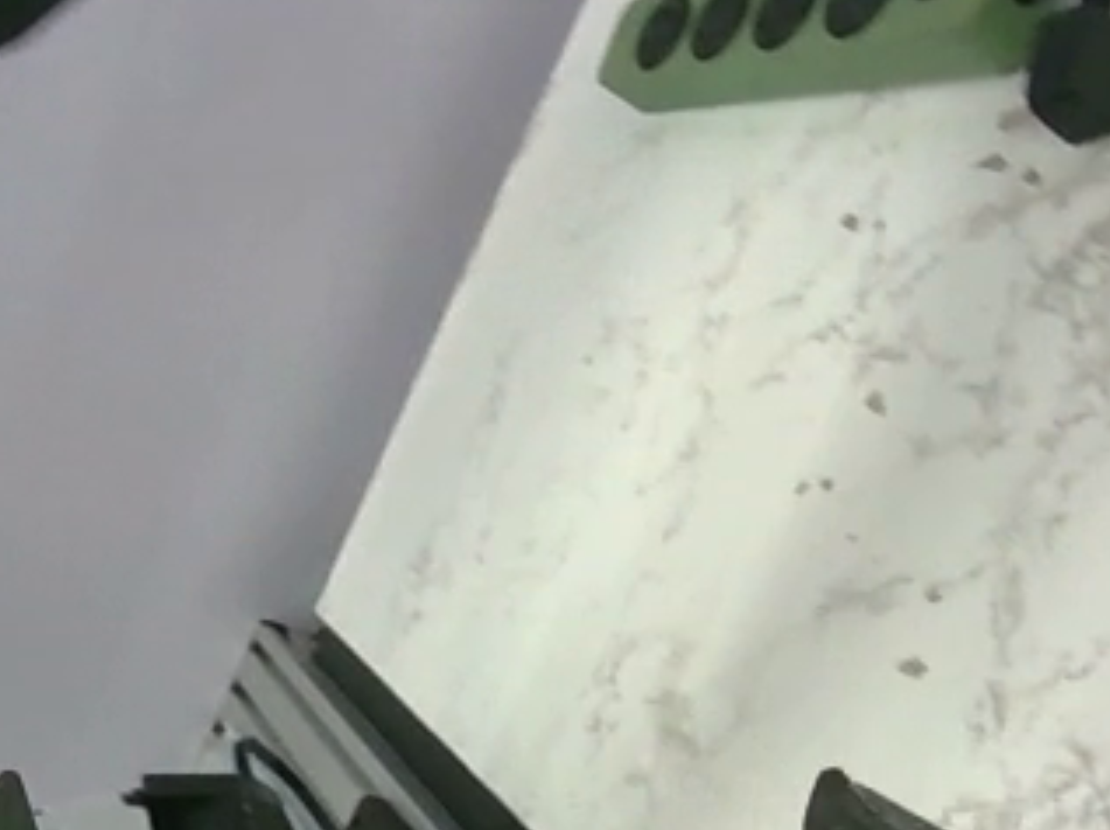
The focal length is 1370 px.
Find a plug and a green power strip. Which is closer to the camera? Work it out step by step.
Plug: at (1087, 50), depth ~ 42.1 cm
Green power strip: at (915, 5), depth ~ 48.0 cm
Depths: 42.1 < 48.0
Closer: plug
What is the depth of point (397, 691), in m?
0.717
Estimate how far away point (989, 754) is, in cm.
41.4
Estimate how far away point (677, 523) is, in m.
0.566
